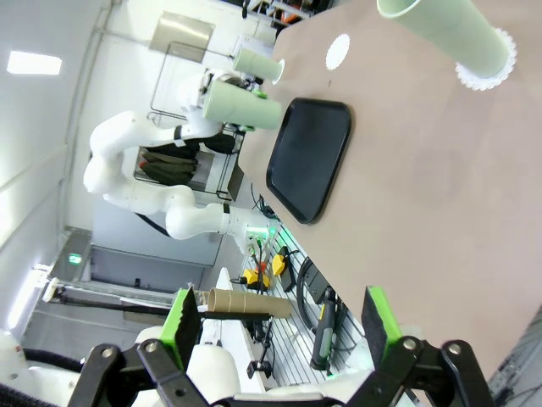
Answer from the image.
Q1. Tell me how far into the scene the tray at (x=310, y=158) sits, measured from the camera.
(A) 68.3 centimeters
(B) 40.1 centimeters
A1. A

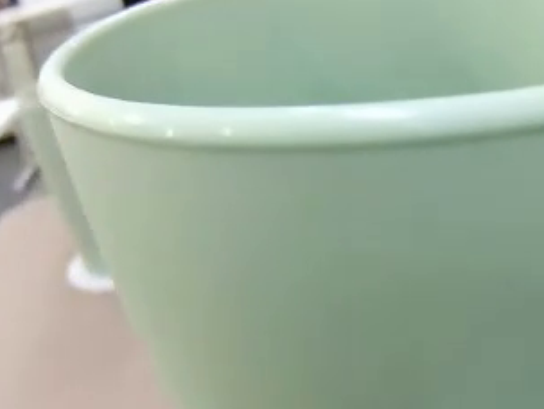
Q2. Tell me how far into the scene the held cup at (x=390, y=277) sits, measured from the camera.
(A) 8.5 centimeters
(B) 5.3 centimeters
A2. B

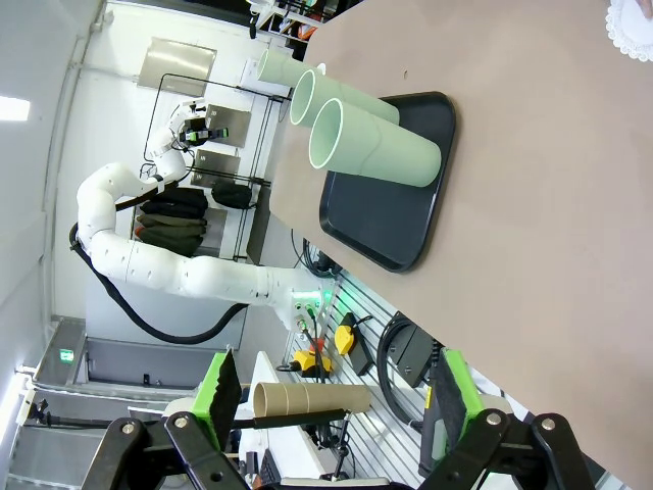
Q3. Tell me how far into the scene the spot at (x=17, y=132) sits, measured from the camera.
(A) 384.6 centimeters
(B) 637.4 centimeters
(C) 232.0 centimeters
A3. C

